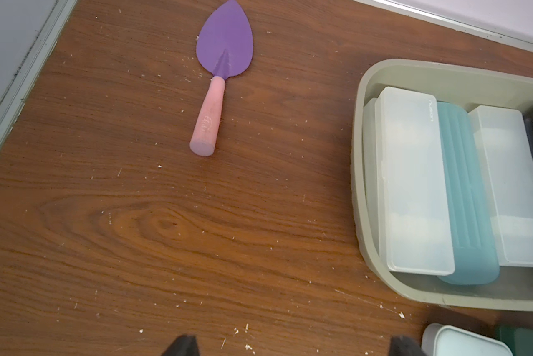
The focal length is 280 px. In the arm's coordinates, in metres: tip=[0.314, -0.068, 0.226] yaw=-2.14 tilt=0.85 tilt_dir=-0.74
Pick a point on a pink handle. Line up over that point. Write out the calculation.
Pink handle: pixel (203, 142)
Spot straight below the gripper: (254, 304)
Error right in the picture ≈ -0.065 m
Error up in the picture ≈ 0.152 m
Picture right, in the arm's axes = (cos(yaw), sin(yaw)) = (cos(-2.14), sin(-2.14)) = (-0.539, -0.842)
Picture up, in the arm's axes = (-sin(yaw), cos(yaw)) = (0.842, -0.539)
Move = error right × picture right + error up × picture up = -0.065 × (-0.539, -0.842) + 0.152 × (0.842, -0.539) = (0.163, -0.027) m
New position = tip + move = (0.314, -0.068) + (0.163, -0.027) = (0.477, -0.095) m
Distance to move = √(0.163² + (-0.027)²) = 0.165 m
Lined up already (within 0.02 m)? 0.165 ≥ 0.02, so no
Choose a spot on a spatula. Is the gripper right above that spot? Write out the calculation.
Spatula: pixel (225, 46)
Spot straight below the gripper: (254, 304)
Error right in the picture ≈ -0.056 m
Error up in the picture ≈ 0.303 m
Picture right, in the arm's axes = (cos(yaw), sin(yaw)) = (cos(-2.14), sin(-2.14)) = (-0.539, -0.842)
Picture up, in the arm's axes = (-sin(yaw), cos(yaw)) = (0.842, -0.539)
Move = error right × picture right + error up × picture up = -0.056 × (-0.539, -0.842) + 0.303 × (0.842, -0.539) = (0.285, -0.116) m
New position = tip + move = (0.314, -0.068) + (0.285, -0.116) = (0.599, -0.184) m
Distance to move = √(0.285² + (-0.116)²) = 0.308 m
Lined up (within 0.02 m)? 0.308 ≥ 0.02, so no
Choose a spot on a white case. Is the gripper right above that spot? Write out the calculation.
White case: pixel (523, 237)
Spot straight below the gripper: (254, 304)
Error right in the picture ≈ 0.311 m
Error up in the picture ≈ 0.066 m
Picture right, in the arm's axes = (cos(yaw), sin(yaw)) = (cos(-2.14), sin(-2.14)) = (-0.539, -0.842)
Picture up, in the arm's axes = (-sin(yaw), cos(yaw)) = (0.842, -0.539)
Move = error right × picture right + error up × picture up = 0.311 × (-0.539, -0.842) + 0.066 × (0.842, -0.539) = (-0.112, -0.297) m
New position = tip + move = (0.314, -0.068) + (-0.112, -0.297) = (0.202, -0.365) m
Distance to move = √((-0.112)² + (-0.297)²) = 0.317 m
Lined up (within 0.02 m)? 0.317 ≥ 0.02, so no
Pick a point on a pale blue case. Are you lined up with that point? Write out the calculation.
Pale blue case: pixel (475, 258)
Spot straight below the gripper: (254, 304)
Error right in the picture ≈ 0.248 m
Error up in the picture ≈ 0.043 m
Picture right, in the arm's axes = (cos(yaw), sin(yaw)) = (cos(-2.14), sin(-2.14)) = (-0.539, -0.842)
Picture up, in the arm's axes = (-sin(yaw), cos(yaw)) = (0.842, -0.539)
Move = error right × picture right + error up × picture up = 0.248 × (-0.539, -0.842) + 0.043 × (0.842, -0.539) = (-0.097, -0.232) m
New position = tip + move = (0.314, -0.068) + (-0.097, -0.232) = (0.217, -0.300) m
Distance to move = √((-0.097)² + (-0.232)²) = 0.251 m
Lined up (within 0.02 m)? 0.251 ≥ 0.02, so no
